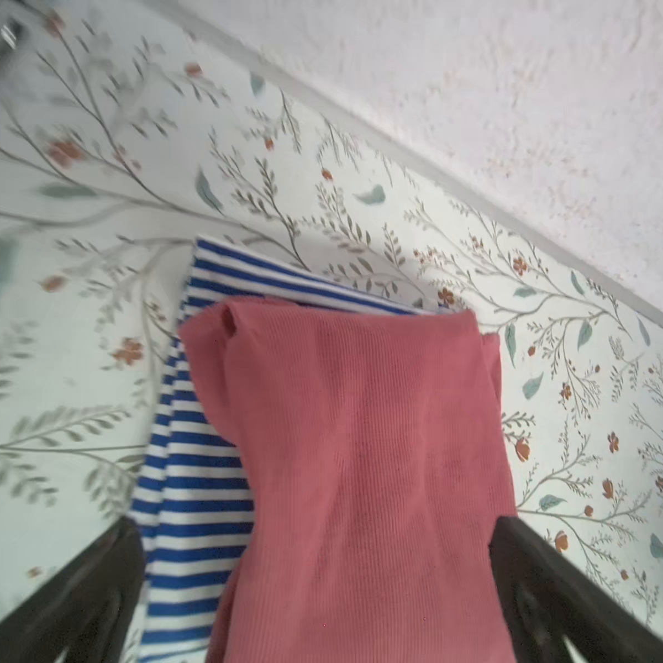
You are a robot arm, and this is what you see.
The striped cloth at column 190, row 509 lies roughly 11.1 cm from the fingertips.
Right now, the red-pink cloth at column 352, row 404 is 7.7 cm from the gripper tips.
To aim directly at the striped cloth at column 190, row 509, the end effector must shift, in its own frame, down.
